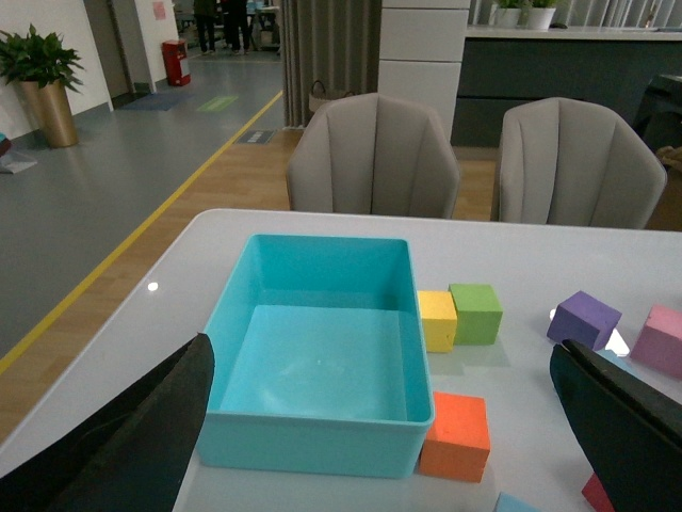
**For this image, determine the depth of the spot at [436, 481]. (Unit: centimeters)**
The depth is 42.4 centimeters.

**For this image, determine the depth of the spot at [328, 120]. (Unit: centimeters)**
The depth is 97.5 centimeters.

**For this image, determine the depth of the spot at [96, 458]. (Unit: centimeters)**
The depth is 6.3 centimeters.

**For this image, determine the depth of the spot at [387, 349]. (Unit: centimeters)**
The depth is 57.7 centimeters.

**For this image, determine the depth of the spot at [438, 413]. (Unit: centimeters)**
The depth is 41.9 centimeters.

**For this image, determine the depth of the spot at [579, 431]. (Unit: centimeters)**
The depth is 9.1 centimeters.

